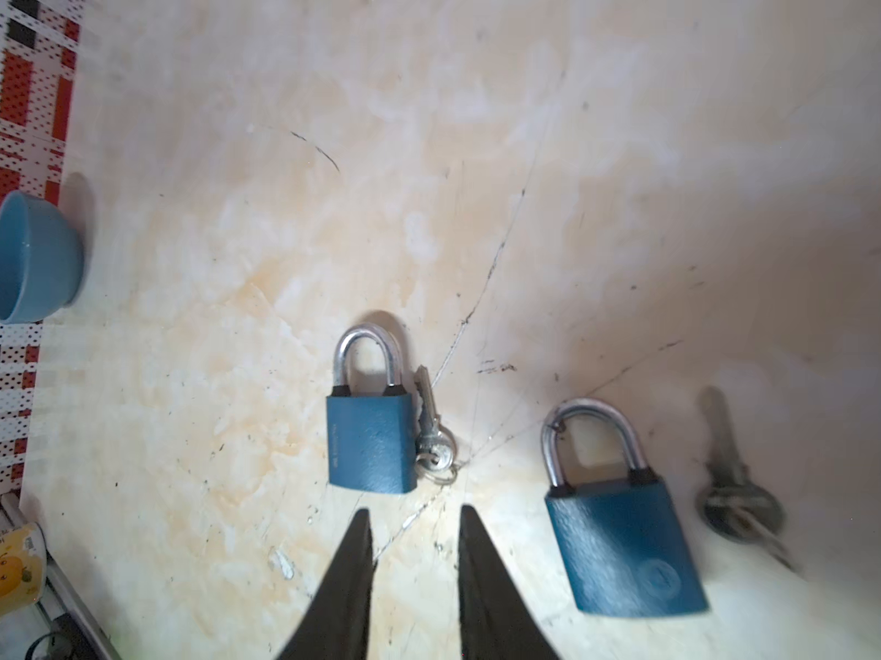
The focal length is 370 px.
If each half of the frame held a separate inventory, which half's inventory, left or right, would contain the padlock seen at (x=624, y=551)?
Right.
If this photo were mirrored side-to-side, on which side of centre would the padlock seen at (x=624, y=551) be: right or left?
Left.
